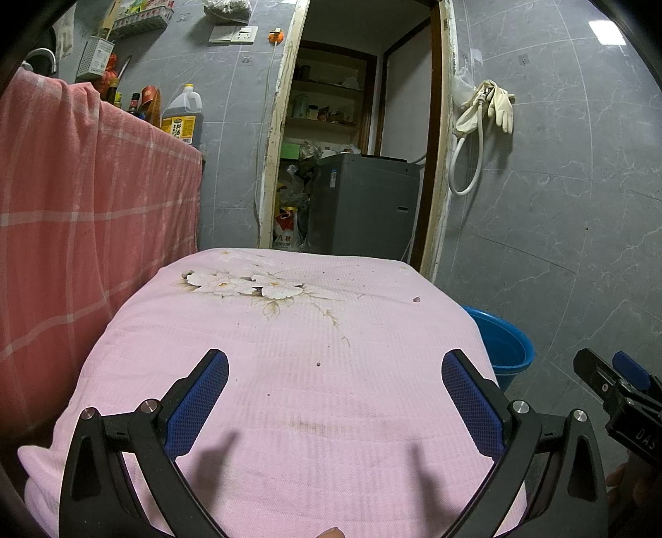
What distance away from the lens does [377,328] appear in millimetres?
244

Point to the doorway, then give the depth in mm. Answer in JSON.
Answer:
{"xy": [360, 124], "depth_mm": 1901}

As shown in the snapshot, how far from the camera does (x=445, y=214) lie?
3.256 feet

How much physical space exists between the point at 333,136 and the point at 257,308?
2092 millimetres

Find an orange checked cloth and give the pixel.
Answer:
(83, 207)

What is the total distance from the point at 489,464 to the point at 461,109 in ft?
3.755

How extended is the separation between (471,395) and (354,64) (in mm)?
2566

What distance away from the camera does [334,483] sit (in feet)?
0.317

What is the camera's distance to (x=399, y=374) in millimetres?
184

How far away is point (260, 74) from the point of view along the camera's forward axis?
0.626 metres

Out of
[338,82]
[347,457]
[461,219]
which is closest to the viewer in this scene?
[347,457]

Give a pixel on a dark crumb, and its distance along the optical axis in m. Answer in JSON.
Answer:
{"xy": [319, 364], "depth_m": 0.184}

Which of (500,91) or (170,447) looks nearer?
(170,447)

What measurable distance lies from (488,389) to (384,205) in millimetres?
1319

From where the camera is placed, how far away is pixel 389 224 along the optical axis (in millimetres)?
1348

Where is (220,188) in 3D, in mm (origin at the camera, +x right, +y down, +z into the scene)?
(-364, -294, 732)

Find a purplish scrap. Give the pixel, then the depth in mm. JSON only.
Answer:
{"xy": [417, 298], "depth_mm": 322}

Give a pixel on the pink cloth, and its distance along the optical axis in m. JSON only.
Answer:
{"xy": [290, 373], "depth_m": 0.174}

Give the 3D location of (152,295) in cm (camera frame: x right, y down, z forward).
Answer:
(-21.8, 2.1, 24.9)

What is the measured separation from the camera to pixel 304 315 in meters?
0.249

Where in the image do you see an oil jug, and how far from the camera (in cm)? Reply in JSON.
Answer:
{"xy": [184, 116], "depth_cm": 54.6}

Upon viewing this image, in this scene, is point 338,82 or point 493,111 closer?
point 493,111

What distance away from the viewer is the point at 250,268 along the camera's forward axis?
388 millimetres
